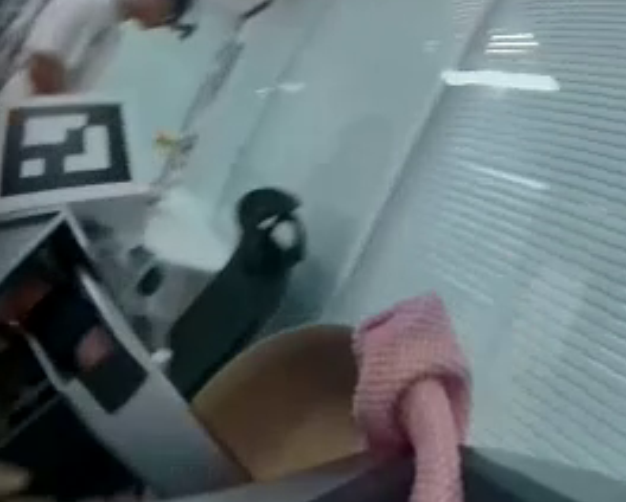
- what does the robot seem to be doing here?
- moving a pink knitted item
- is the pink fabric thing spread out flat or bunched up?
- it's bunched up, with a narrow part hanging down.
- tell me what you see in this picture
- a blurry, tilted indoor view with a pink textured fabric item at the bottom, a round brown surface, a dark upright object, a black and white square marker on the left and a pale ribbed surface on the right.
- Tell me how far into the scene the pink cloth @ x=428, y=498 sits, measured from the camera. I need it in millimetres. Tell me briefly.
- The z-distance from the camera to the pink cloth @ x=428, y=498 is 78 mm.
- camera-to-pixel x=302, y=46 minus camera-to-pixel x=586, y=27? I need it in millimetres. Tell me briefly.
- Taking pixel x=586, y=27 as the reference, pixel x=302, y=46 is farther away by 1111 mm.
